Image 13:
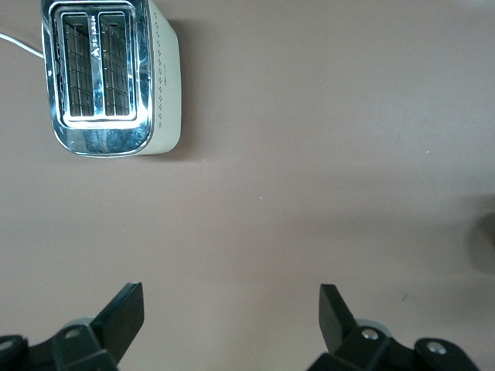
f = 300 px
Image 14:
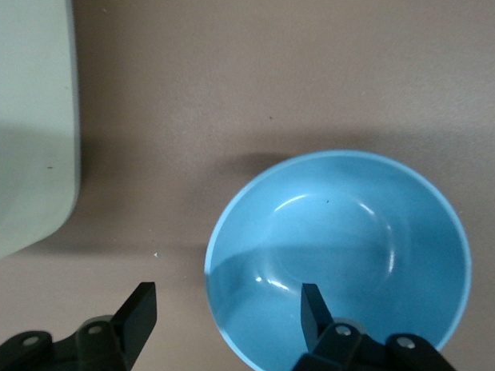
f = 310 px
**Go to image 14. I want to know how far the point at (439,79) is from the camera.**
Roughly 0.196 m.

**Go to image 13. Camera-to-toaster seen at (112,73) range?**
Roughly 0.447 m from the viewpoint.

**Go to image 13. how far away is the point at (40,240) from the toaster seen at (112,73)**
approx 0.428 m

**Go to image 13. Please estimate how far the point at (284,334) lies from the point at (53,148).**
About 0.635 m, straight-line.

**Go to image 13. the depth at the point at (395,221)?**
Maybe 0.617 m.

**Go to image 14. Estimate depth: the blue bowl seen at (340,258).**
Around 0.205 m.

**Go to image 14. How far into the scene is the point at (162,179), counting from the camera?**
I'd say 0.213 m.

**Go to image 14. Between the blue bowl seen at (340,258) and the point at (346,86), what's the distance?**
approx 0.113 m

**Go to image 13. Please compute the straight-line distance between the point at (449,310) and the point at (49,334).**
It's about 0.891 m.

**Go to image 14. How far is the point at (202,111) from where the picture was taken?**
That's 0.205 m.

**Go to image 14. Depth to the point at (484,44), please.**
Estimated at 0.192 m.

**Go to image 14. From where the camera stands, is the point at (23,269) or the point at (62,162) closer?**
I'd say the point at (62,162).

